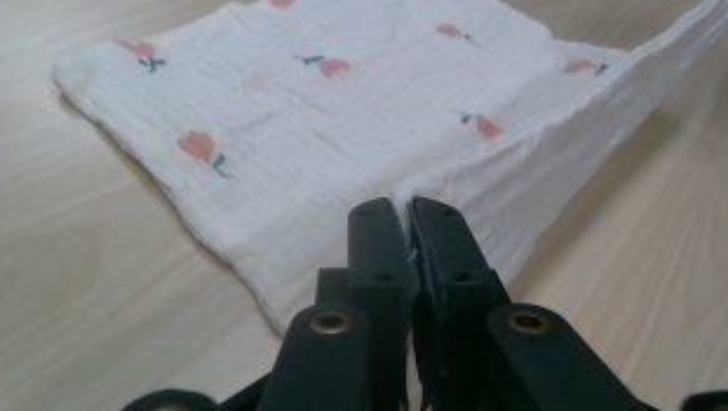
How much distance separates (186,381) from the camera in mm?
150

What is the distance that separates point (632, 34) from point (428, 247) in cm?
37.3

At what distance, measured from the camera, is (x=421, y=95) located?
0.267 metres

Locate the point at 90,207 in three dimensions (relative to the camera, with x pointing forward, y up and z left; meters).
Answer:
(0.181, -0.001, 0.099)

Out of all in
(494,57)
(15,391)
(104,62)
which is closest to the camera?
(15,391)

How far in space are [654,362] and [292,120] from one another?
17.7cm

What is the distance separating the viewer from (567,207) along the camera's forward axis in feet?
0.771

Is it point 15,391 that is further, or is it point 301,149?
point 301,149

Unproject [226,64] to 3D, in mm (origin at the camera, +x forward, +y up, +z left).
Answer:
(251, 70, 68)

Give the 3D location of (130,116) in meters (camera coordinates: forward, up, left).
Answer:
(0.212, 0.038, 0.098)

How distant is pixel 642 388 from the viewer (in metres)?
0.183

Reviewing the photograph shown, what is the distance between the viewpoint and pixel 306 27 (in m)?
0.290

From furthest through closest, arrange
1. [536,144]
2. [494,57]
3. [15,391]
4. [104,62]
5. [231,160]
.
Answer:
[494,57] → [104,62] → [231,160] → [536,144] → [15,391]

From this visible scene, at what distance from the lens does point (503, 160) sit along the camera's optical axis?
6.77 inches

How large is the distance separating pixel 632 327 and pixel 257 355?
144 millimetres

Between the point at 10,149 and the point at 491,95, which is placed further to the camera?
the point at 491,95

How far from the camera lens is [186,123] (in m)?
0.218

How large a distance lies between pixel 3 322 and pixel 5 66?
0.415 feet

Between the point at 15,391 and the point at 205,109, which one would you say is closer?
the point at 15,391

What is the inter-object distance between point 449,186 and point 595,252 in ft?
0.328

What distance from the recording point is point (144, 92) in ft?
0.731

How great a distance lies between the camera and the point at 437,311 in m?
0.079

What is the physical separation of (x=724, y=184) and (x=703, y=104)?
7.9 centimetres
